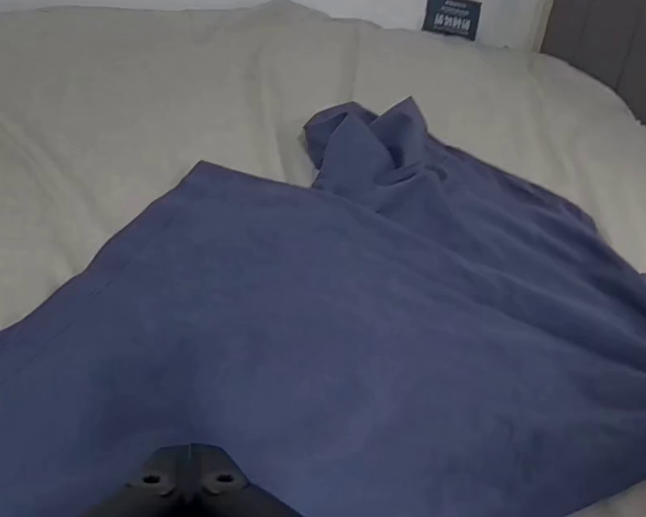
Operator: Where along the depth axis is the spot at (x=578, y=243), counting from the camera? Answer in cm.
Robot: Close to 42.2 cm.
Operator: Report the point-to-point distance between the spot at (x=110, y=93) and the spot at (x=200, y=7). Answer in cm.
Robot: My estimate is 66.3 cm.
Operator: Is the spot at (x=181, y=231) less than 20 cm from the camera?
Robot: nope
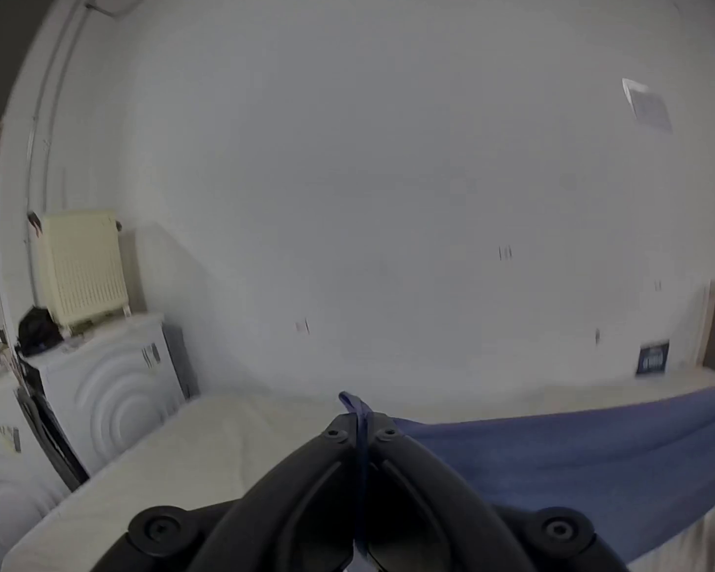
Operator: Where along the depth axis is the spot at (x=428, y=281), counting from the camera? Answer in cm.
Robot: Close to 77.7 cm.
Operator: Report the point-to-point distance between the spot at (x=299, y=468) and the spot at (x=428, y=281). Answer in cm.
Robot: My estimate is 74.4 cm.
Operator: Is the spot at (x=299, y=468) less than 4 cm from the camera?
Robot: nope
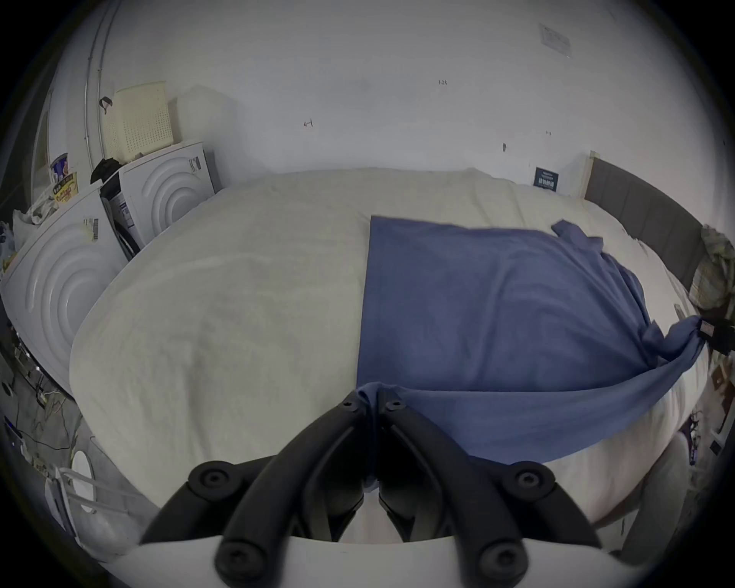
Operator: Where along the depth axis is the spot at (x=280, y=130), counting from the camera? Answer in cm.
Robot: Close to 85.4 cm.
Operator: Report the point-to-point distance between the spot at (x=324, y=394) and the spot at (x=538, y=275). Answer in cm.
Robot: My estimate is 35.2 cm.
Operator: Is the spot at (x=406, y=228) less than 80 cm from the camera?
Robot: yep
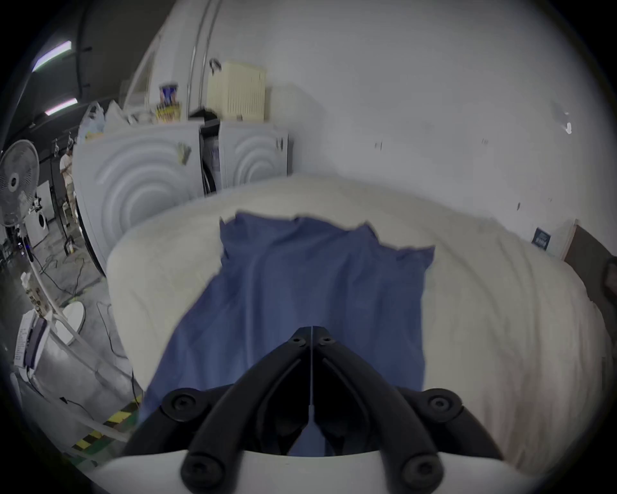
Operator: Where along the depth axis is the spot at (x=261, y=280), counting from the camera? Answer in cm.
Robot: Close to 23.5 cm.
Operator: Report the point-to-point distance between the spot at (x=300, y=144) and the spot at (x=308, y=269). Answer in cm.
Robot: My estimate is 124.7 cm.
Operator: Is the spot at (x=308, y=269) less than 40 cm from the camera?
Robot: yep
